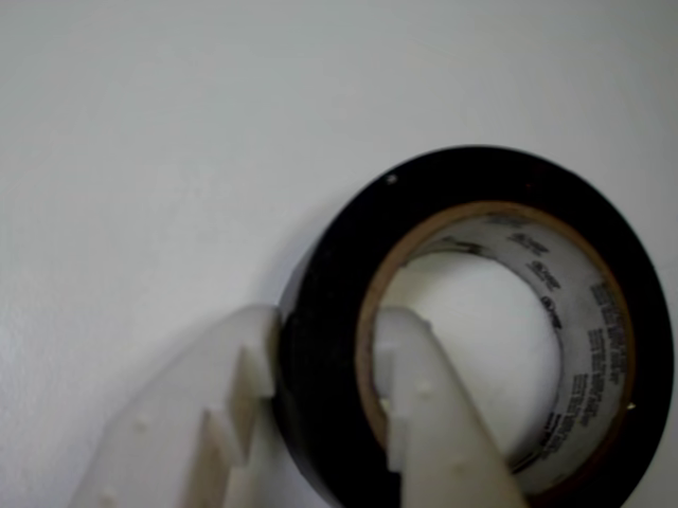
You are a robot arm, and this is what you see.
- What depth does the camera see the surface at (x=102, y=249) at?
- 12.3 cm.
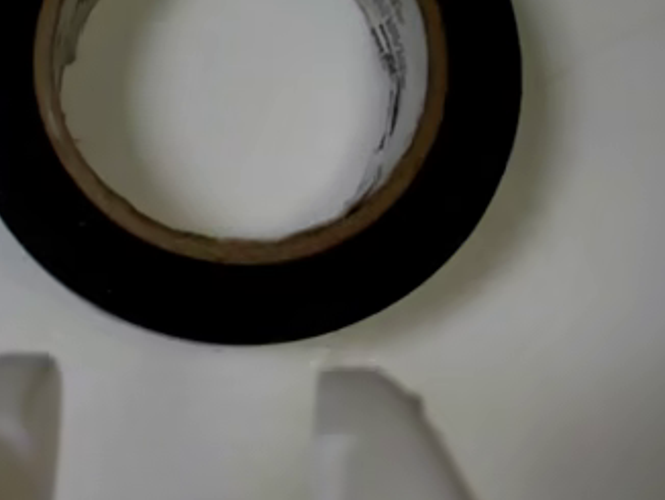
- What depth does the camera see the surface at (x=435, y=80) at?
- 19.1 cm.
